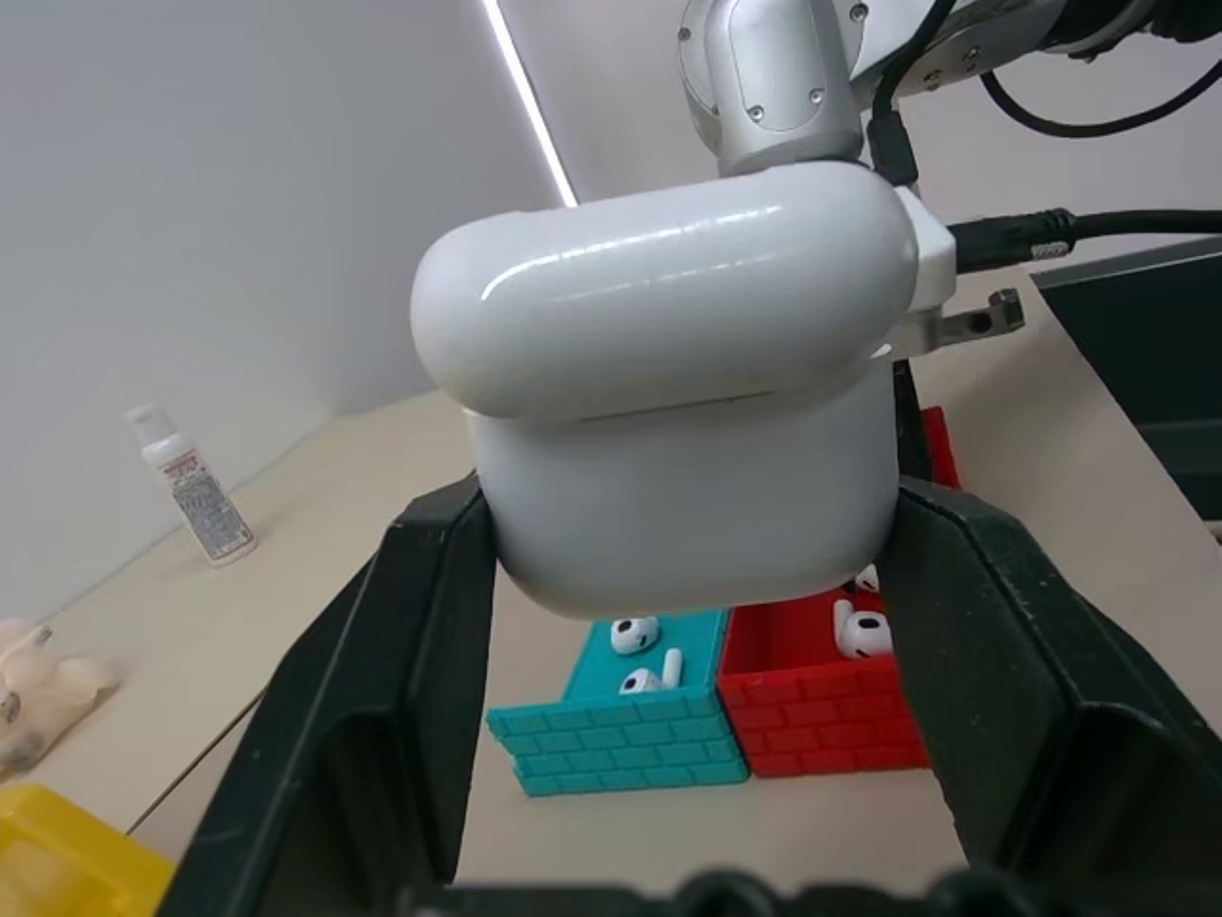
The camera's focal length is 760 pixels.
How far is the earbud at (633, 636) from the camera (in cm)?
26.9
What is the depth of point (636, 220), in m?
0.073
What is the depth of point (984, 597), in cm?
7.0
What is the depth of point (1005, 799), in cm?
6.7
